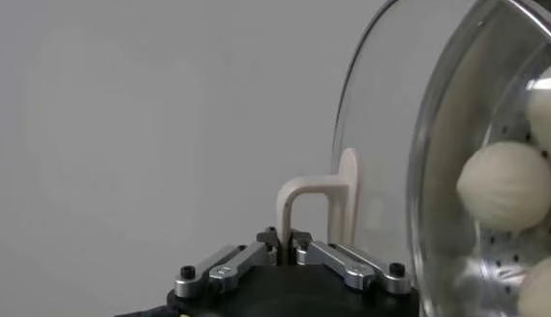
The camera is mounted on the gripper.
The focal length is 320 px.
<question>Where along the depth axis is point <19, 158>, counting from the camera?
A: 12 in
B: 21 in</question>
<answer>B</answer>
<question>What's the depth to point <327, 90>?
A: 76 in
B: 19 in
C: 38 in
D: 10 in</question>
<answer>B</answer>
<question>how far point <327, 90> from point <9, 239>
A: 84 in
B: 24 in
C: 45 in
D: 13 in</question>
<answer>B</answer>
